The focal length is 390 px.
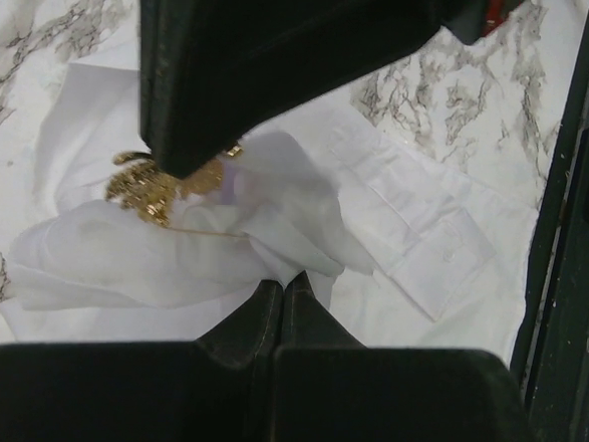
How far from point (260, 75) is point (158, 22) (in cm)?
2.5

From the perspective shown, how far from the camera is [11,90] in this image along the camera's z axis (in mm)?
328

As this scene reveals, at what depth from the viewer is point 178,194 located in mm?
128

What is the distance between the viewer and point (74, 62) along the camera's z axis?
0.34 metres

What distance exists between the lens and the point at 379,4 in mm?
91

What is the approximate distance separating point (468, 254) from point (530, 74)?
0.741 ft

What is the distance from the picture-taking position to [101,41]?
351 millimetres

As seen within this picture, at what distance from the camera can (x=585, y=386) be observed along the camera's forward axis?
0.36 m

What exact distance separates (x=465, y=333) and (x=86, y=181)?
1.137 ft

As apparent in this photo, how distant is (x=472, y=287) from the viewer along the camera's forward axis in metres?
0.35

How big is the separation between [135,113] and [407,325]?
29.8cm

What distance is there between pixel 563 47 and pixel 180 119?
515mm

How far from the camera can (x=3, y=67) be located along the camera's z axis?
33.2 centimetres

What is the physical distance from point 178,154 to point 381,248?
0.27 metres

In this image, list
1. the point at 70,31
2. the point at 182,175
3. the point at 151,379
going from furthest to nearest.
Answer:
1. the point at 70,31
2. the point at 182,175
3. the point at 151,379

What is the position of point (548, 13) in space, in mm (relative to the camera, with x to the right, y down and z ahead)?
(296, -242, 449)

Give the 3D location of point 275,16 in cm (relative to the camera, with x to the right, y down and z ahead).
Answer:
(-0.4, -4.2, 8.1)

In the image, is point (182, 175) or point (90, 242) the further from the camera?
point (90, 242)

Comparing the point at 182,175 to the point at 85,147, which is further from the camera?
the point at 85,147

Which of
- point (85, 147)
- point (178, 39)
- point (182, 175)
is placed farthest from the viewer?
point (85, 147)

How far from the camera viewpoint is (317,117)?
345 mm

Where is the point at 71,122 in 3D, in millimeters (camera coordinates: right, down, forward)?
(-185, -82, 330)

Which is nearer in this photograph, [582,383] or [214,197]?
[214,197]
